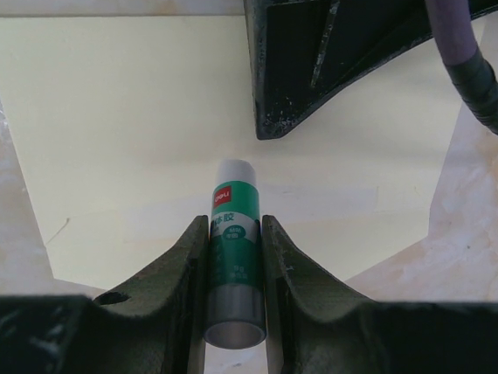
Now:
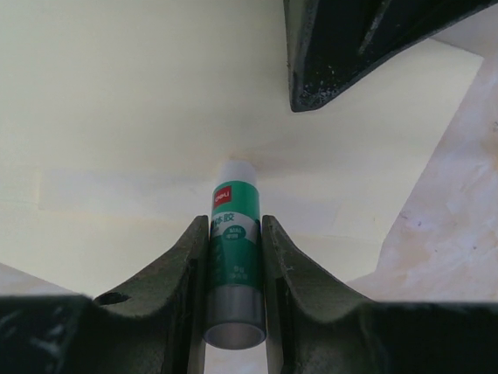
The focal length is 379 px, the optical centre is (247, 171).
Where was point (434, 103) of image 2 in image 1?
[431, 106]
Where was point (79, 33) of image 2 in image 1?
[114, 29]
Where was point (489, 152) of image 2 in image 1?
[483, 155]
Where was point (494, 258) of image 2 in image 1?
[487, 258]
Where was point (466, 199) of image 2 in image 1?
[461, 199]
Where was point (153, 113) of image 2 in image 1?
[175, 103]
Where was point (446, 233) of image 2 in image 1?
[441, 231]
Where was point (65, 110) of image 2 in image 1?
[97, 97]
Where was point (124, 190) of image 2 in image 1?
[144, 173]
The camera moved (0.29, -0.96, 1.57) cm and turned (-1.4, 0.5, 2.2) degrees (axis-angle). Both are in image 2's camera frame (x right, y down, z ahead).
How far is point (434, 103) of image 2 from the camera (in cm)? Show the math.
Same point in image 1: (431, 106)
Lens distortion: small
With the camera's turn undone = (431, 106) rotated by (1.4, -0.5, -2.2) degrees = (425, 90)
Parallax in y = 90 - 103 = -13 px
Pixels from centre = 90 - 171 = -81 px
Depth = (focal length × move down - pixels from centre × move ahead) / parallax = (379 × (-0.96) - (-81) × 1.57) / (-13) = (-363.84 - (-127.17)) / (-13) = -236.67 / (-13) = 18.2 cm
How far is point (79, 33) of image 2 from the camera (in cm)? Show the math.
Same point in image 1: (114, 29)
Lens distortion: small
With the camera's turn undone = (114, 29) rotated by (1.4, -0.5, -2.2) degrees = (103, 23)
Parallax in x = 103 - 79 = 24 px
Pixels from centre = 103 - 247 = -144 px
Depth = (focal length × move right - pixels from centre × move ahead) / parallax = (379 × 0.29 - (-144) × 1.57) / 24 = (109.91 - (-226.08)) / 24 = 335.99 / 24 = 14.0 cm
